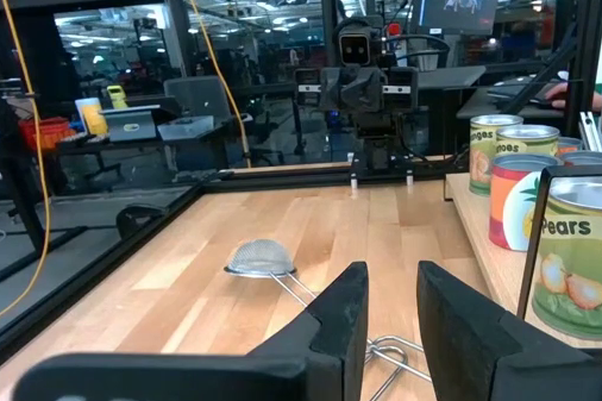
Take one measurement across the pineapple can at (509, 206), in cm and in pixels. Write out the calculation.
Actual size ~ 9.9 cm
Edge pixels: (495, 242), (530, 154)
Size in the image = sqrt((530 - 495)**2 + (242 - 154)**2) = 95 px
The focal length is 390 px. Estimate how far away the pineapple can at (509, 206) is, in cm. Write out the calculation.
Depth = focal length * actual size / size in the image = 390 * 9.9 / 95 = 40.6 cm
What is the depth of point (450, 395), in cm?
7.8
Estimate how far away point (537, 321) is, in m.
0.288
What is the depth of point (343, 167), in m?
0.821
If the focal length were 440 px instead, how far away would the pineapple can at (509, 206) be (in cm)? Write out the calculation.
Depth = focal length * actual size / size in the image = 440 * 9.9 / 95 = 45.9 cm
